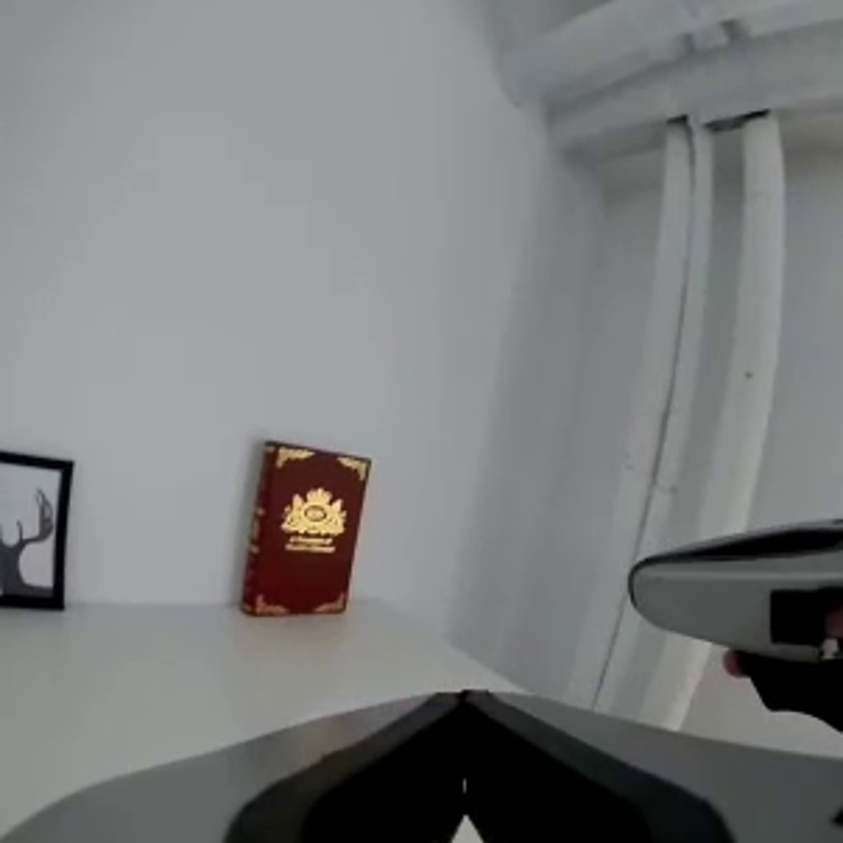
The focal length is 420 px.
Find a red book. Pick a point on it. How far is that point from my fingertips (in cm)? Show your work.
Where the fingertips would meet: pixel (475, 667), depth ≈ 11.0 cm
Red book: pixel (308, 534), depth ≈ 65.4 cm
Ahead = object depth - fingertip depth = 65.4 - 11.0 = 54.4 cm
Right of the fingertips ≈ -22.8 cm
Down from the fingertips ≈ 4.4 cm
Straight-line distance = √(ahead² + right² + down²) = √(54.4² + (-22.8)² + 4.4²) = 59.1 cm
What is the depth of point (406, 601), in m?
0.856
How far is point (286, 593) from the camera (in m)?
0.637
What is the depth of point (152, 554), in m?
0.543
